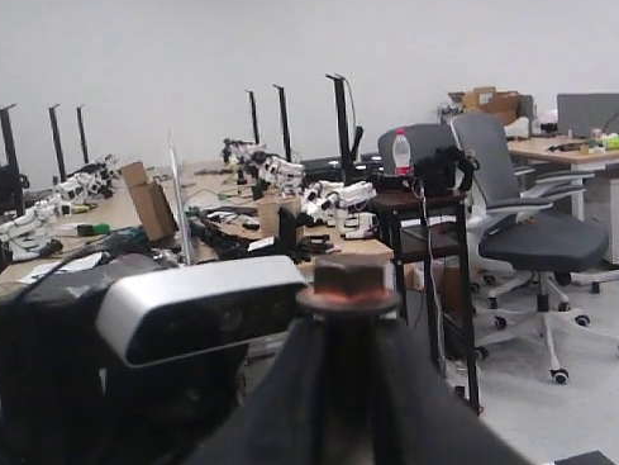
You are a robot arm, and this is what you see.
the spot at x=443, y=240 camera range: 2309mm
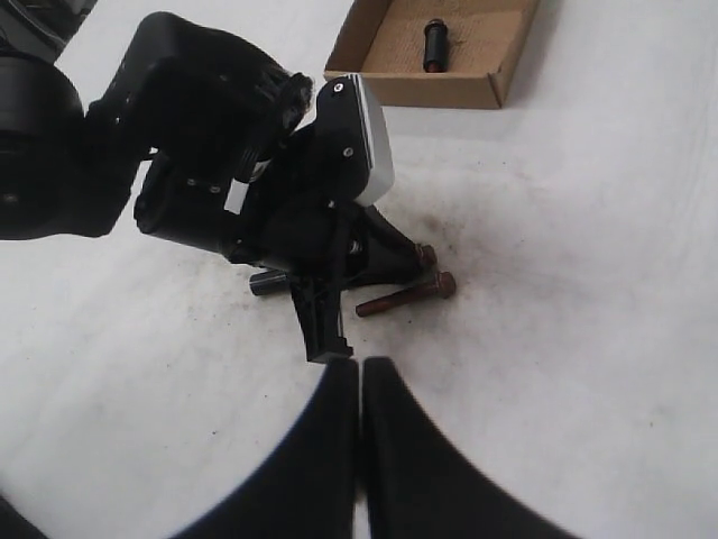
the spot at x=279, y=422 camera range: 396mm
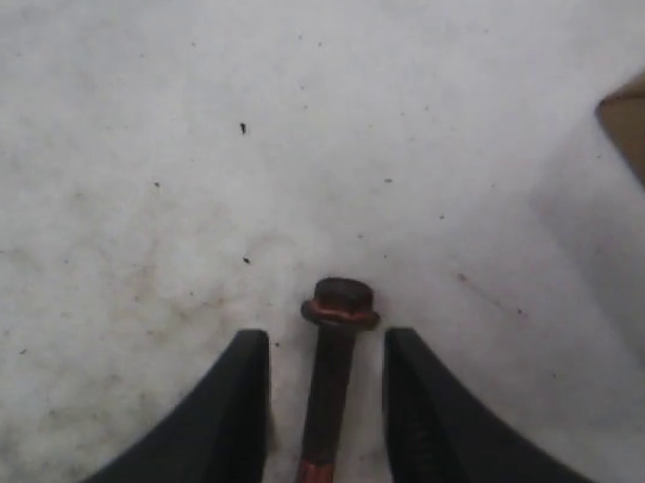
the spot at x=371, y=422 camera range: 167mm
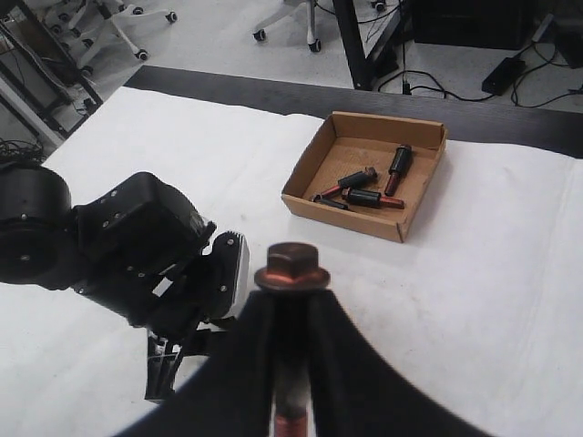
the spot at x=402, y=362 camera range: 428mm
